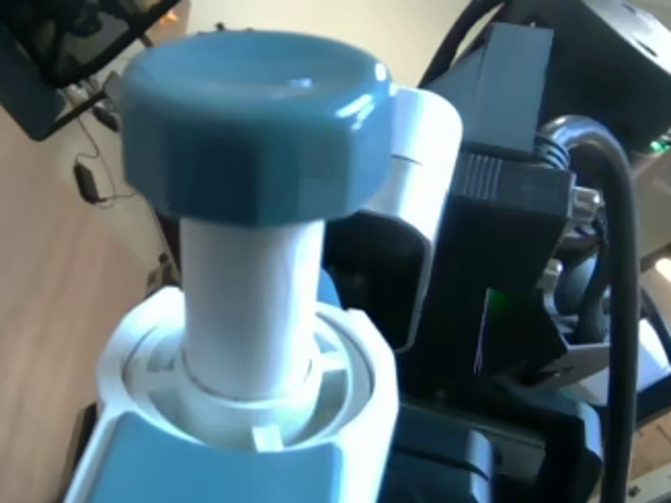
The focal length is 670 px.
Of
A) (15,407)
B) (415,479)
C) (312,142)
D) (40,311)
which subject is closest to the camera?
(312,142)

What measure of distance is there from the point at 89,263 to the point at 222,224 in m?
0.83

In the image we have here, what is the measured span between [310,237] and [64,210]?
857mm

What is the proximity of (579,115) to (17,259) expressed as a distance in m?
0.65

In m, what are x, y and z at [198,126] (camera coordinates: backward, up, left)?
(-0.063, 0.012, 0.013)

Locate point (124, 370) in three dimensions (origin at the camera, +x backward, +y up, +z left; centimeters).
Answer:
(-7.8, -1.4, 2.5)

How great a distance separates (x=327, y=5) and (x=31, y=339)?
11.540ft

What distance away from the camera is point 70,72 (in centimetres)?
180.3

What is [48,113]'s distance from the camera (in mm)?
1677

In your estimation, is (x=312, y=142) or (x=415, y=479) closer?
(x=312, y=142)

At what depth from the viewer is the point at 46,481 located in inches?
21.73

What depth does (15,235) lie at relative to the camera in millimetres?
702

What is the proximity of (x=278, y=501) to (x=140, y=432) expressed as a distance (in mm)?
16

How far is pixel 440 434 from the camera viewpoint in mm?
158

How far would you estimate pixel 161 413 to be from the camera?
2.96 inches

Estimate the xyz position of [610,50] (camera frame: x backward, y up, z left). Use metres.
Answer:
(-0.171, 0.048, -0.064)

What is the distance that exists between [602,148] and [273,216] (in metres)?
0.13

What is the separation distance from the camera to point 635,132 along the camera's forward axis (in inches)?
6.93

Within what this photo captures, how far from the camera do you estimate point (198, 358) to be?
0.244 feet

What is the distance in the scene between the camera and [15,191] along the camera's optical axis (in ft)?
2.46

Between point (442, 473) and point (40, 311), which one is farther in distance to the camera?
point (40, 311)

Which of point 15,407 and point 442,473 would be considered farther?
point 15,407

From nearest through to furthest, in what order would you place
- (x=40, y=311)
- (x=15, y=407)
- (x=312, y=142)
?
(x=312, y=142) < (x=15, y=407) < (x=40, y=311)
